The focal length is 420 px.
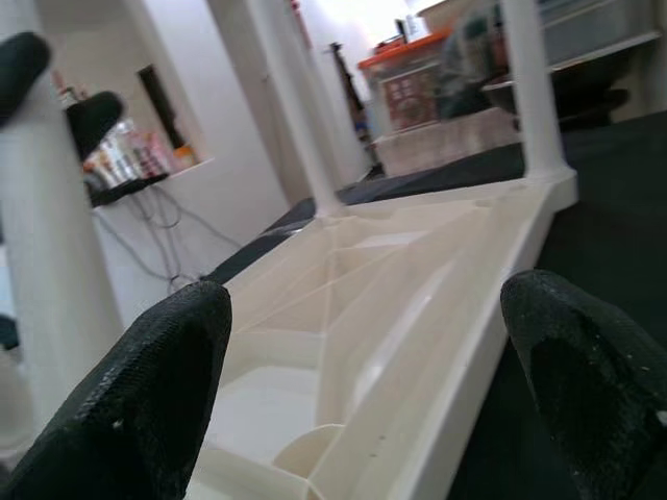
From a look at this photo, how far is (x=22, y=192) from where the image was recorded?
0.188 meters

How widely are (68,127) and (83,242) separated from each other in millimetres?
80

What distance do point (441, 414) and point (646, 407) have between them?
176 millimetres

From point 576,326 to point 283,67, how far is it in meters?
0.599

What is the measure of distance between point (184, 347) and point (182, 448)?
17 millimetres

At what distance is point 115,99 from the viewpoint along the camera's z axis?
9.95 inches

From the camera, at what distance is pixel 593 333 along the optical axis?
68mm

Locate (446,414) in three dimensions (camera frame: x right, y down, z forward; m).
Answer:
(0.058, 0.088, 0.220)

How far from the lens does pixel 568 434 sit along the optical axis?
3.00 inches

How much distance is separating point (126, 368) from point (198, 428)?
0.022 m

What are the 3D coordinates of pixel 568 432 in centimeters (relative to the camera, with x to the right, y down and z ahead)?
(4.2, 3.4, 7.6)

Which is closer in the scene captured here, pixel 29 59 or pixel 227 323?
pixel 227 323

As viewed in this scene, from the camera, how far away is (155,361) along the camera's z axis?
0.067m

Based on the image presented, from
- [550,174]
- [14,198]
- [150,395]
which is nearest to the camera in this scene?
[150,395]

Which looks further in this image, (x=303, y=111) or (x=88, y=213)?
(x=303, y=111)

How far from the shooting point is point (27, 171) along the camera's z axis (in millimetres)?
197

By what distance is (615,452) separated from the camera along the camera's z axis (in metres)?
0.064

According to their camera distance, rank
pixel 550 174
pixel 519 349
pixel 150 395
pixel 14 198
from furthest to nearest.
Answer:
1. pixel 550 174
2. pixel 14 198
3. pixel 519 349
4. pixel 150 395

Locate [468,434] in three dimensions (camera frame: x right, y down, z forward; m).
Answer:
(0.073, 0.105, 0.232)

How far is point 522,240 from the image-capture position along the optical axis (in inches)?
14.61

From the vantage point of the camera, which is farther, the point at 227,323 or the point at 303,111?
the point at 303,111

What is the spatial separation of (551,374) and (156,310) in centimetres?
7.5

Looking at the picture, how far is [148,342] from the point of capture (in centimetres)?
6.9
